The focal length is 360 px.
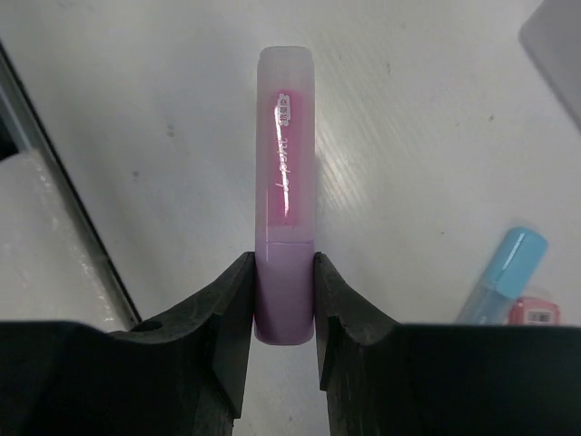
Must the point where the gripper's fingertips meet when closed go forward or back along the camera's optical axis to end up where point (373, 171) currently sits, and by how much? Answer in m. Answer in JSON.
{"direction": "forward", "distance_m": 0.092}

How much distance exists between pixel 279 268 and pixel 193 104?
0.171 m

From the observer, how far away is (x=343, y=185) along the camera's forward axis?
243 millimetres

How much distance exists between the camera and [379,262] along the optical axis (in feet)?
0.783

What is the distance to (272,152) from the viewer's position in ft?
0.446

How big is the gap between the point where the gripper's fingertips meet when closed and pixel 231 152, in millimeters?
127

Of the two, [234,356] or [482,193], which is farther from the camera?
[482,193]

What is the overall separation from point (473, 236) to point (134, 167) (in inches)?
9.45

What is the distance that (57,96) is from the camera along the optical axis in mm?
264

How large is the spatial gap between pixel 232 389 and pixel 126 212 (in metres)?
0.201

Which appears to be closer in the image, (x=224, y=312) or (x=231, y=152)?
(x=224, y=312)

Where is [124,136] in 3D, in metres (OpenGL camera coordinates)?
(-0.127, 0.057, -0.258)

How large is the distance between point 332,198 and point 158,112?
14.0 cm

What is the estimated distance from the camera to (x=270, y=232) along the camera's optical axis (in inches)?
5.25

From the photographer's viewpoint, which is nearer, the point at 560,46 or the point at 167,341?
the point at 167,341

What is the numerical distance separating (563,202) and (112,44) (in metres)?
0.335

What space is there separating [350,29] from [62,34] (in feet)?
0.708

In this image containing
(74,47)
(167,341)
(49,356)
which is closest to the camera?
(49,356)

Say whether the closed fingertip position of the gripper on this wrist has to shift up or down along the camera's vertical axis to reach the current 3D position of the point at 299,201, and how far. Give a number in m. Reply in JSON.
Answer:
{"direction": "up", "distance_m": 0.024}

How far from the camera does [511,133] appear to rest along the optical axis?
0.235 metres

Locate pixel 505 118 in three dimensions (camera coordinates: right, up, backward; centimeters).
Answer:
(13.8, 6.5, -23.5)

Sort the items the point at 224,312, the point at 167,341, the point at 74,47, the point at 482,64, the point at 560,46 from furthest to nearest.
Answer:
1. the point at 74,47
2. the point at 482,64
3. the point at 560,46
4. the point at 224,312
5. the point at 167,341

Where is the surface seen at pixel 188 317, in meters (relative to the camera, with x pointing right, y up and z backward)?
(-0.025, -0.023, -0.081)

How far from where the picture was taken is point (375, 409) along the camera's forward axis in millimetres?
40

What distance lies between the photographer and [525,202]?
232 mm

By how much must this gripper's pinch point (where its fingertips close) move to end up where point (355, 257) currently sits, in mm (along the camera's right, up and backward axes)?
(44, -9, -91)

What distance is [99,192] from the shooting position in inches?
10.16
